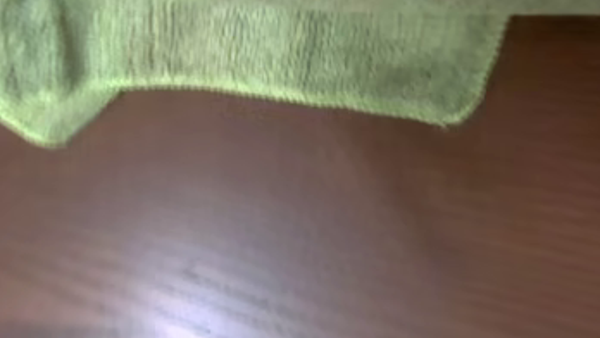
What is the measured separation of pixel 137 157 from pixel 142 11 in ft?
0.20

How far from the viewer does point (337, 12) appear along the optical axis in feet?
0.69

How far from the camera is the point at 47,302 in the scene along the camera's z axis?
0.24 metres

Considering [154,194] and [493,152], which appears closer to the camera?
[493,152]

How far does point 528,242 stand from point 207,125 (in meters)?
0.13

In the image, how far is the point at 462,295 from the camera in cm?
21.6

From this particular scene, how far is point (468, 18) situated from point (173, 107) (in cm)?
11.5

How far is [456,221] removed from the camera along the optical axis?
216 mm

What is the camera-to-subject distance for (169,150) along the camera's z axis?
23.3cm

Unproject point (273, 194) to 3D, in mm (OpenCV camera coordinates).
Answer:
(-12, 10, 226)

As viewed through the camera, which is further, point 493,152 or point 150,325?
point 150,325

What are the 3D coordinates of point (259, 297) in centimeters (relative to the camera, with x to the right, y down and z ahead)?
(-1.7, 5.3, 22.8)

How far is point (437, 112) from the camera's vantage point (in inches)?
8.30

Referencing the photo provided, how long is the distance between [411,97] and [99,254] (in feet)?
0.48

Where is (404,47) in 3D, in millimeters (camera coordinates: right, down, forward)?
(35, -43, 210)

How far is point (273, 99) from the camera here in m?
0.23

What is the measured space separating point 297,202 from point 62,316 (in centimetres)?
12.3

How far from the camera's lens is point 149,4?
211 millimetres

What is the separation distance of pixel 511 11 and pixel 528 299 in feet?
0.33

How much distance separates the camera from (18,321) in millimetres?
247

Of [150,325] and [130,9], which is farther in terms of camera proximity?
[150,325]
